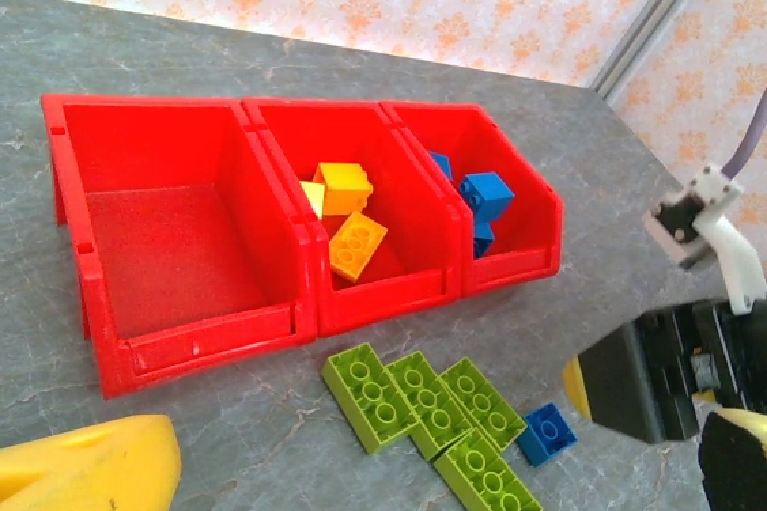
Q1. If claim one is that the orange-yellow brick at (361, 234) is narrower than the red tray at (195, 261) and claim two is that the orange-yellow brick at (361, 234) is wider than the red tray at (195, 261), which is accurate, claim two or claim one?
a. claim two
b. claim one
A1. b. claim one

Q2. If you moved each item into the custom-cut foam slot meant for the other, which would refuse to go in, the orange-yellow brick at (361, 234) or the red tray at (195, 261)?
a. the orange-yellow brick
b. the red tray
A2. b. the red tray

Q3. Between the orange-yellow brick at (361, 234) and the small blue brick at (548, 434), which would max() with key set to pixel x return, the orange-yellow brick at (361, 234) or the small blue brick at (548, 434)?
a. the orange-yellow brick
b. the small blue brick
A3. b. the small blue brick

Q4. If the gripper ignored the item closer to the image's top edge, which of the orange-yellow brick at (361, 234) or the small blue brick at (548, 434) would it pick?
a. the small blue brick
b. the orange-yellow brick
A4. a. the small blue brick

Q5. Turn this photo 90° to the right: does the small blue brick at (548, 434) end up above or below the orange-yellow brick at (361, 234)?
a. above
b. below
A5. b. below

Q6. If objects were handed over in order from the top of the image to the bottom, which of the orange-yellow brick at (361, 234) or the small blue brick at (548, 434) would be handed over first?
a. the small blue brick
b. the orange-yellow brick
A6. b. the orange-yellow brick

